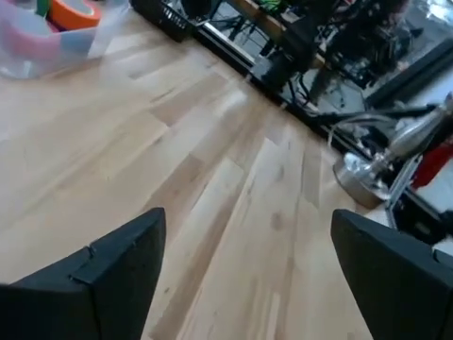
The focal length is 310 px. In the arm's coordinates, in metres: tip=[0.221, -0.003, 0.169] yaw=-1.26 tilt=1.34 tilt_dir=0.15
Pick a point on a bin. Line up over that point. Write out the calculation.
Bin: at (29, 42)
Where the gripper would land: below the image
Gap right in the image ≈ -0.177 m
Gap up in the image ≈ 0.262 m
Image right, in the arm's axes = (cos(yaw), sin(yaw)) = (cos(-1.26), sin(-1.26)) = (0.306, -0.952)
Image up, in the arm's axes = (-sin(yaw), cos(yaw)) = (0.952, 0.306)
Move = gap right · image right + gap up · image up = -0.177 · (0.306, -0.952) + 0.262 · (0.952, 0.306) = (0.195, 0.249) m
Target = tip + move = (0.221, -0.003) + (0.195, 0.249) = (0.416, 0.246) m
Distance to move = √(0.195² + 0.249²) = 0.316 m
Already lined up (within 0.02 m)? 0.316 ≥ 0.02, so no
